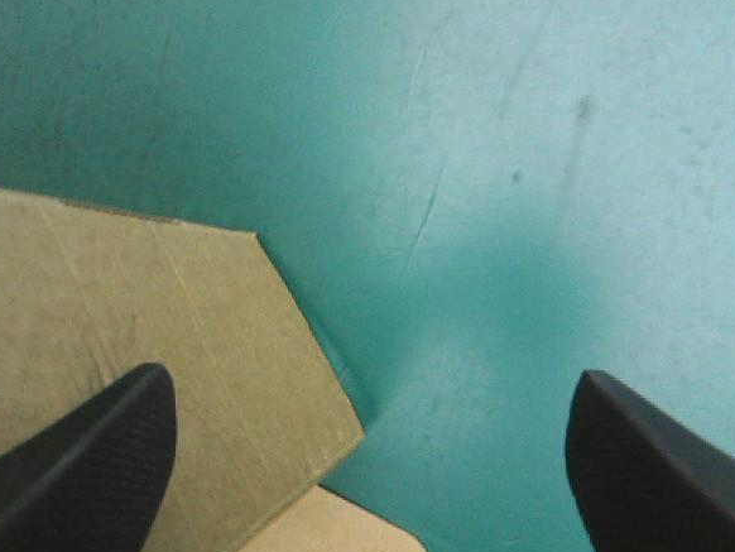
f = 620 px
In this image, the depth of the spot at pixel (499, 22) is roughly 25.6 centimetres.
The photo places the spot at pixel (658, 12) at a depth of 24.1 centimetres.
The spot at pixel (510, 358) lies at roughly 26.6 centimetres from the camera.
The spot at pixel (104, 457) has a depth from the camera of 9.4 centimetres.
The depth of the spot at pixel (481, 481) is 27.4 centimetres.
